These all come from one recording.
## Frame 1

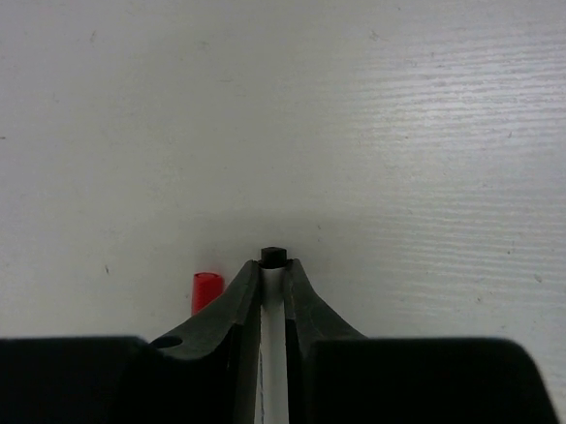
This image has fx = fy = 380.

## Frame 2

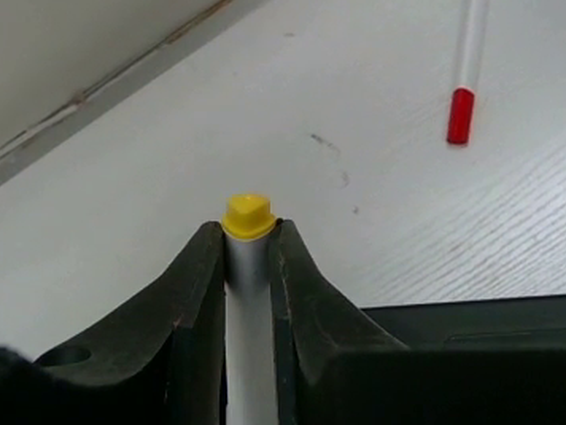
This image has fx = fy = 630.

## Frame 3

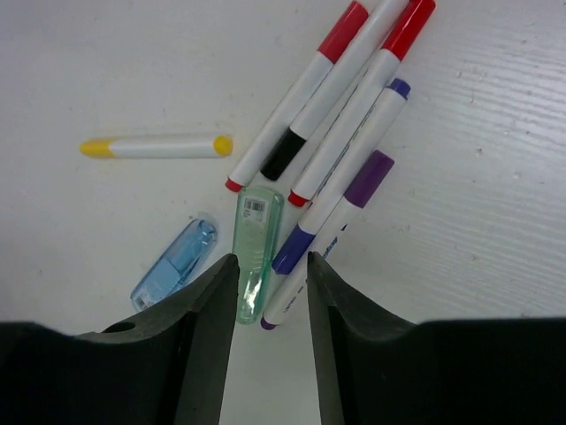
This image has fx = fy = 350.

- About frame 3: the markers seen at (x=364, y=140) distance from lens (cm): 18.1
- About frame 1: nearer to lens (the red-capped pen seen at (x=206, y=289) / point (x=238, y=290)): point (x=238, y=290)
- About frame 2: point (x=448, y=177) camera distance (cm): 35.2
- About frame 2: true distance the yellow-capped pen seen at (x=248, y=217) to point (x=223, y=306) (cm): 2.8
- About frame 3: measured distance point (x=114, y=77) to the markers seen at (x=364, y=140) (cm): 18.5
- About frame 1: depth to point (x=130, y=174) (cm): 16.4
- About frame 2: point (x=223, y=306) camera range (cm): 12.5
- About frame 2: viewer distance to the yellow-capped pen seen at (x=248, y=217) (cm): 14.6
